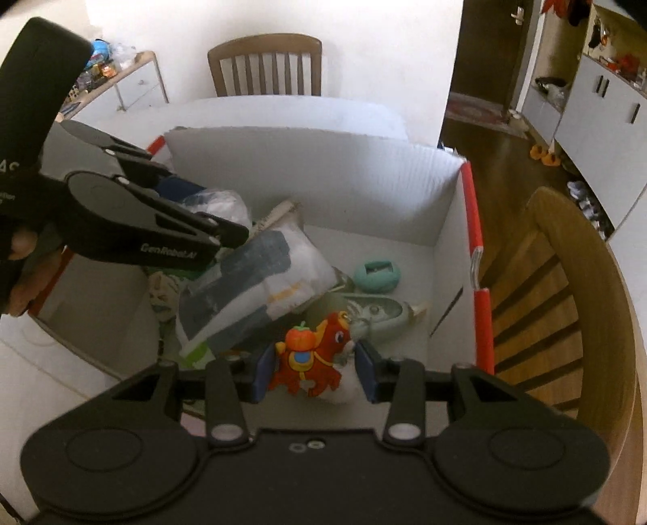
Question: Less than 12 cm from the camera: is that where the surface at (271, 158) is? Yes or no?
Answer: no

Question: Which has the lower depth value, the surface at (397, 142) or the surface at (422, 88)?
Answer: the surface at (397, 142)

Question: Report the depth value at the surface at (269, 355). Roughly is fine.
Answer: 12 cm

